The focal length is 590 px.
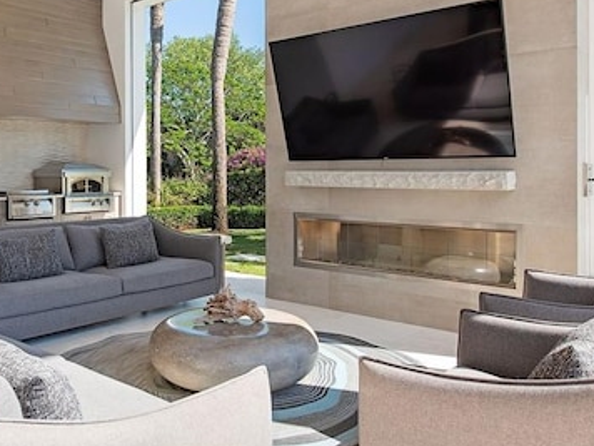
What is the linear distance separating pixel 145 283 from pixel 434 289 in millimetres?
2168

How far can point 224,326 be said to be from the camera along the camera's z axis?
3.19 meters

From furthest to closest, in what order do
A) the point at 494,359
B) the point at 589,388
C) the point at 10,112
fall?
the point at 10,112
the point at 494,359
the point at 589,388

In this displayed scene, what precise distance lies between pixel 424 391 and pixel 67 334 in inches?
129

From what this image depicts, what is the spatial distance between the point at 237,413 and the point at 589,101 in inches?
139

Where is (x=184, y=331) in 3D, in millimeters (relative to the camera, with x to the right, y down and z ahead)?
(-598, 565, 3079)

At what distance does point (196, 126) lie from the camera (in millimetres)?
11315

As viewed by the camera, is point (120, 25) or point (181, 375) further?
point (120, 25)

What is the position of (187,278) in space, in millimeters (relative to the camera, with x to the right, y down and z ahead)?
(-913, 452, 4822)

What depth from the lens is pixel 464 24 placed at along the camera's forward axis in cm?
414

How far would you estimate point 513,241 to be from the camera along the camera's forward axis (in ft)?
14.1

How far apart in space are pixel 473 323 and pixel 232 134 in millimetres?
9074

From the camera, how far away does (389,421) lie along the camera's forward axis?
1472mm

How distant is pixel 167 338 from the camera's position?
9.92ft

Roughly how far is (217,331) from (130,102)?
15.3 feet

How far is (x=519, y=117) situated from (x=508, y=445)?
3.18m

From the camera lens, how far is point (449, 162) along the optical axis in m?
4.47

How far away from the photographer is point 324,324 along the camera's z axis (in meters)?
4.59

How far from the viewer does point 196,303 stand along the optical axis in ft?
17.2

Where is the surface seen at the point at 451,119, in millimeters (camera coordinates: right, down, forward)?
(1082, -749, 4338)

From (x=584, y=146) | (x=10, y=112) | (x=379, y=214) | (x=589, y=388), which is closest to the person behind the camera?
(x=589, y=388)

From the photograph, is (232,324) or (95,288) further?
(95,288)

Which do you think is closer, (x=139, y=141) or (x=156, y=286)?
(x=156, y=286)
